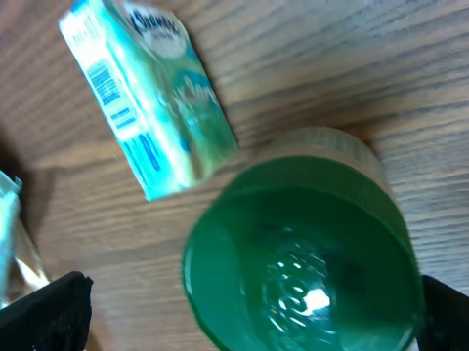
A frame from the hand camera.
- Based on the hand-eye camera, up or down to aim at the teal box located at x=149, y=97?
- To aim directly at the teal box located at x=149, y=97, the end effector must shift, in its own camera frame, up.
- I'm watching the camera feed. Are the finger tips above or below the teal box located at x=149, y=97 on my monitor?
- In the photo, the finger tips are below the teal box located at x=149, y=97.
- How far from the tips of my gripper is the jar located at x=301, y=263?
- The gap between the jaw tips and the jar located at x=301, y=263 is about 2.4 cm.
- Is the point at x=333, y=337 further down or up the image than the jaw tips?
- The point at x=333, y=337 is further down in the image.
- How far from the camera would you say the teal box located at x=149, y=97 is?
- The teal box located at x=149, y=97 has a depth from the camera of 11.5 cm.
